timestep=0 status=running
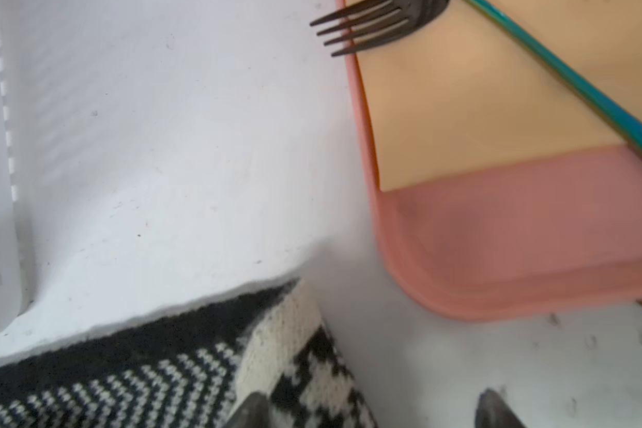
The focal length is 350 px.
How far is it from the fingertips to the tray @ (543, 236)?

8.5 cm

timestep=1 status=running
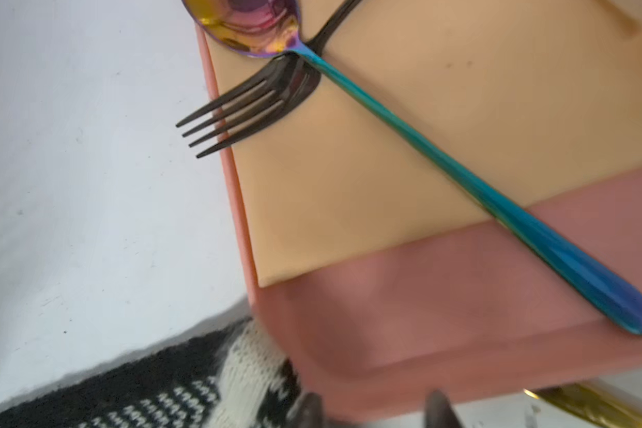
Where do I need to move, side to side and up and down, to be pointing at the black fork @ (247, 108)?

5.2 cm to the left / 5.9 cm up

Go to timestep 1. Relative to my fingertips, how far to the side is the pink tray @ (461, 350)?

3.2 cm to the right

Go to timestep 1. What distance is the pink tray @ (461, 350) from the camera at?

12.2 cm

